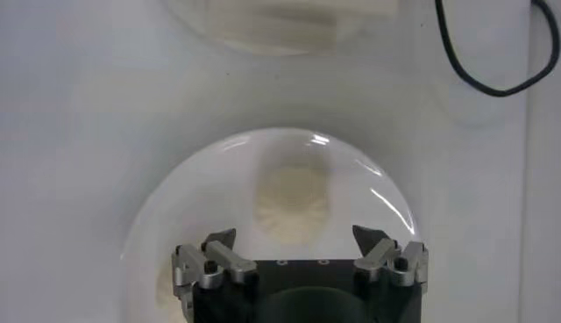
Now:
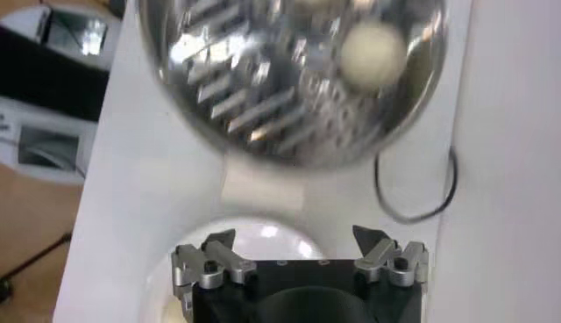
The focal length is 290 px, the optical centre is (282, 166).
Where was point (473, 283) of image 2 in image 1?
out of view
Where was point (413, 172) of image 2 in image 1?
[485, 37]
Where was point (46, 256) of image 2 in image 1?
hidden
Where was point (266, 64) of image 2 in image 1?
out of view
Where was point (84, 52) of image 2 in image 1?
out of view
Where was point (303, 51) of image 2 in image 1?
out of view
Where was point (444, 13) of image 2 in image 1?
out of view
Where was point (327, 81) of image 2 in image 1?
out of view
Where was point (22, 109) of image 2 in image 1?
out of view
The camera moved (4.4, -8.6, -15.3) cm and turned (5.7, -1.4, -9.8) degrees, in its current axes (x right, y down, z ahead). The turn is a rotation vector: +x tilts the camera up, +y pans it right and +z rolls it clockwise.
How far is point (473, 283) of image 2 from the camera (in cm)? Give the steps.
Same point in image 1: out of view, so can't triangulate
Depth by eye ~ 50.3 cm
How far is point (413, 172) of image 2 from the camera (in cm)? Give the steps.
Same point in image 1: (485, 37)
Lens distortion: small
Corrected for the turn = (485, 37) rotated by (-5.7, 1.4, 9.8) degrees = (505, 104)
Disparity in x = 505 - 413 = 92 px
Pixels from centre = 505 - 282 = 223 px
Depth = (focal length * move right - pixels from centre * move ahead) / disparity = (290 * 4.4 - 223 * (-15.3)) / 92 = (1276 - (-3411.9)) / 92 = 4687.9 / 92 = 51.0 cm
